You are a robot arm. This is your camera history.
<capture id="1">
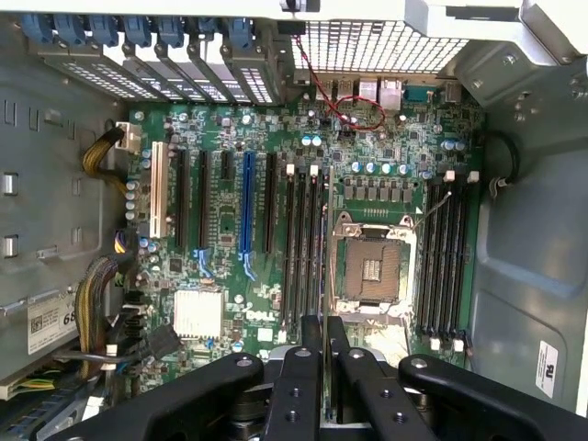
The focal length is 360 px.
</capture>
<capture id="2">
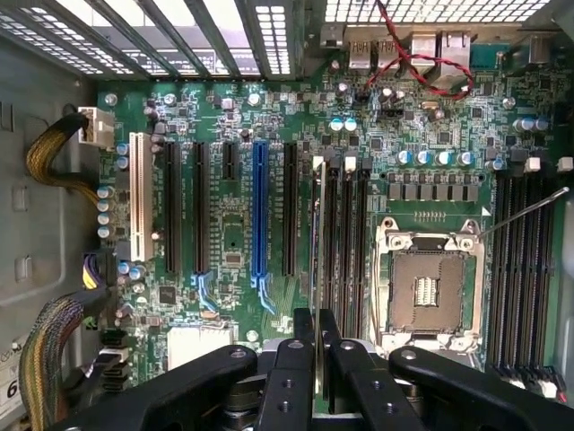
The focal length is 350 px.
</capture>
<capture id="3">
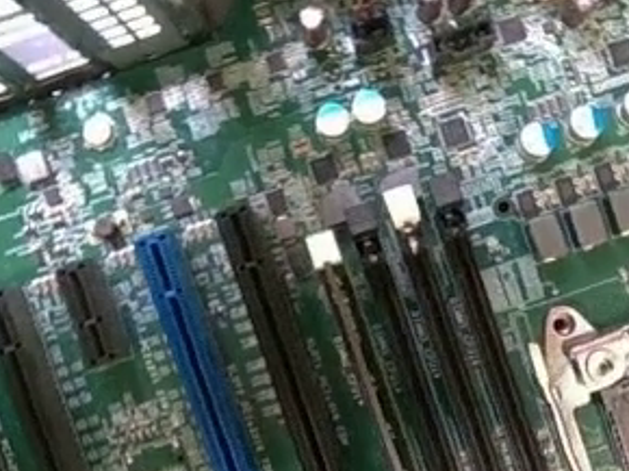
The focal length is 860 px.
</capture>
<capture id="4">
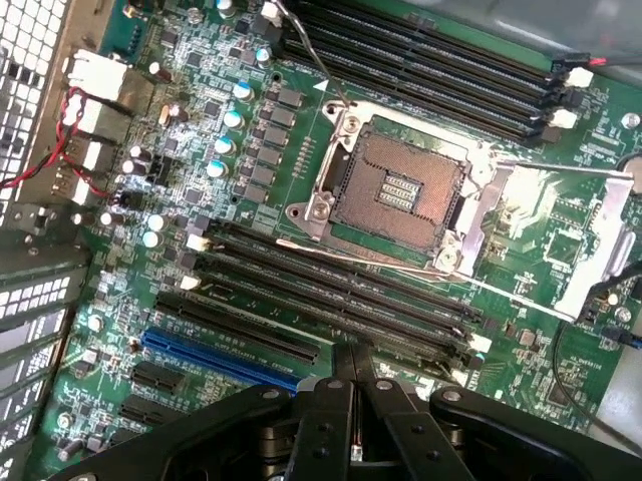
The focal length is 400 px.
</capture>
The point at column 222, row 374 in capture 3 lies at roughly 0.21 m from the camera.
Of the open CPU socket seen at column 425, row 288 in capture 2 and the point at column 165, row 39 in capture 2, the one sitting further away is the open CPU socket seen at column 425, row 288 in capture 2.
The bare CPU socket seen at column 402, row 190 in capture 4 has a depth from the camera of 0.20 m.
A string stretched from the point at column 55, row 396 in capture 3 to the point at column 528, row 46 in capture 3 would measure 0.15 m.
